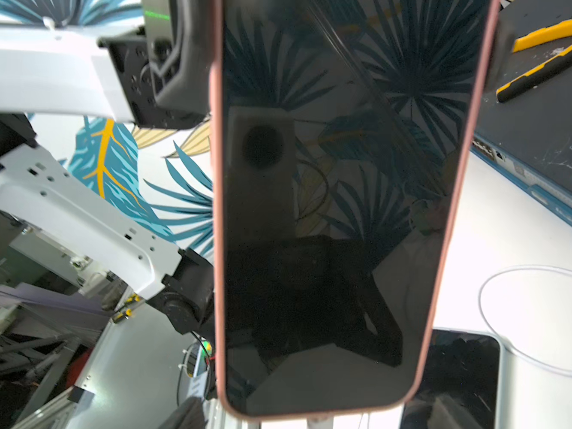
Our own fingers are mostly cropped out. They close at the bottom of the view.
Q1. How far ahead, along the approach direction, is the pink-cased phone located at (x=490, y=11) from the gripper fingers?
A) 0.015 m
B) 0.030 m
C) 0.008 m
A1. B

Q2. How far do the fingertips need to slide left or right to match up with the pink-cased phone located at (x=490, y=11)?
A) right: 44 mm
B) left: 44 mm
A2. A

